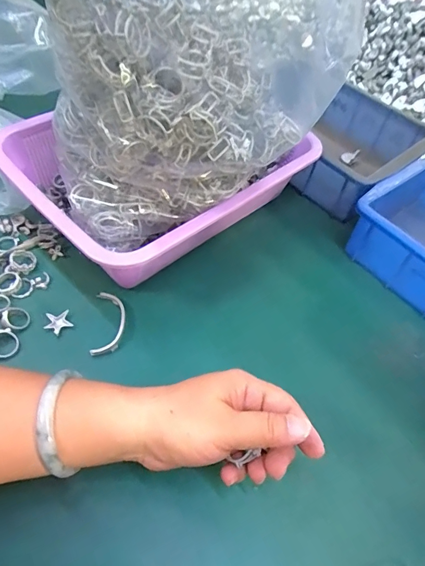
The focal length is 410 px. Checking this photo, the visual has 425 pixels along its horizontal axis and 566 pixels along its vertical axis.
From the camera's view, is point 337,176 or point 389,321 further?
point 337,176

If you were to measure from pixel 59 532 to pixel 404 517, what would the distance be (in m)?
0.250

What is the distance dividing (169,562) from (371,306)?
30.3cm

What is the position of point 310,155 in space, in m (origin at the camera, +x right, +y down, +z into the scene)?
(0.107, -0.140, 0.449)

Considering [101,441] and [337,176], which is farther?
[337,176]

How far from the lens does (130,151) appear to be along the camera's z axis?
323 millimetres

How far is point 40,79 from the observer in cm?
53.3

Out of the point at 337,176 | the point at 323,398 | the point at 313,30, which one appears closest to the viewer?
the point at 323,398

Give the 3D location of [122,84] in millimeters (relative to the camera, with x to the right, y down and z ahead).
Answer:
(-60, -132, 272)

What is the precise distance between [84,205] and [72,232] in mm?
40

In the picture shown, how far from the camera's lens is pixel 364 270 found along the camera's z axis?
18.43 inches

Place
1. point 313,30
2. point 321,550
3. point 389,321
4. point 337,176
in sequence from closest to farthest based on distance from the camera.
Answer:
1. point 321,550
2. point 389,321
3. point 337,176
4. point 313,30

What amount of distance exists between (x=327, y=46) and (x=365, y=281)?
0.461 meters

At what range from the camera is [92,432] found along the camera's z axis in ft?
0.826

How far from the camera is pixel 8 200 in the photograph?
1.426 ft

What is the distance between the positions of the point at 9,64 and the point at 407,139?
1.758ft

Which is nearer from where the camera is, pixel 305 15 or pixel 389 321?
pixel 389 321

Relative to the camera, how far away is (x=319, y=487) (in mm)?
313

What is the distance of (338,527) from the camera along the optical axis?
29.9 cm

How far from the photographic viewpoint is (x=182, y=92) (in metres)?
0.286

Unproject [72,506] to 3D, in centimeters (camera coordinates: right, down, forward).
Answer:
(-9.9, 15.9, 29.1)

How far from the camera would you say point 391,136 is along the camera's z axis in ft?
1.875

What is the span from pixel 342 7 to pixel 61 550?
0.842 meters
